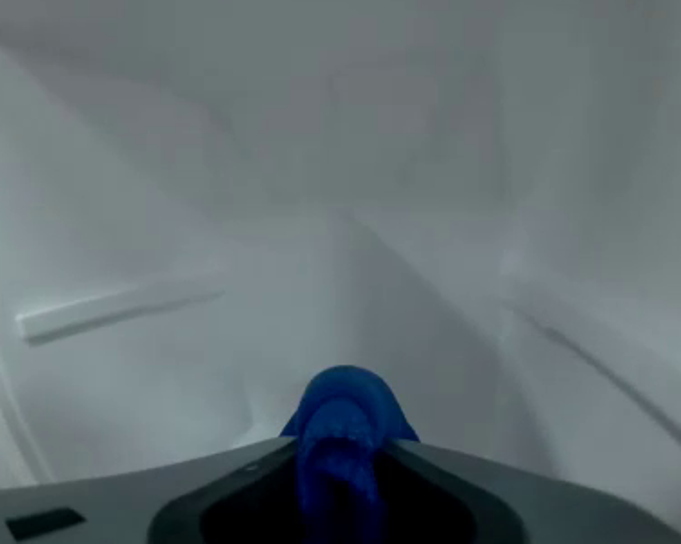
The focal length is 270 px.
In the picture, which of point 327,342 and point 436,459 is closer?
point 436,459

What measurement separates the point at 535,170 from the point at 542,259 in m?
0.047

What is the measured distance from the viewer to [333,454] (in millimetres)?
79

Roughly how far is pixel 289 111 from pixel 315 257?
3.85 inches

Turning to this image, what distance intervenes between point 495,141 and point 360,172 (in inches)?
3.03

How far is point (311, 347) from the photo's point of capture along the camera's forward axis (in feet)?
0.597

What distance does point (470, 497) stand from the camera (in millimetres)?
51

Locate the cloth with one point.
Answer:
[349, 416]

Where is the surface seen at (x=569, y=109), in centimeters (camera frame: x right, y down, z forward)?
(11.8, -8.9, 10.8)

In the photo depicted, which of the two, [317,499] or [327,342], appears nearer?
[317,499]

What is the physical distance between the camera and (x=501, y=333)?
14.6cm

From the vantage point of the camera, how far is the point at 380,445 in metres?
0.084

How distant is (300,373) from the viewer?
0.186 meters

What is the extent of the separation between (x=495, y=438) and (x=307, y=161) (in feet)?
0.719

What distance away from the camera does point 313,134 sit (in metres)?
0.164

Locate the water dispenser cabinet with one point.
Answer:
(367, 98)

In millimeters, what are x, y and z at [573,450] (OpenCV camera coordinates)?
(147, 109, 117)

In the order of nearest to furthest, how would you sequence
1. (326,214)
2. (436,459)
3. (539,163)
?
(436,459)
(539,163)
(326,214)

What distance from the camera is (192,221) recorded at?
0.197 m
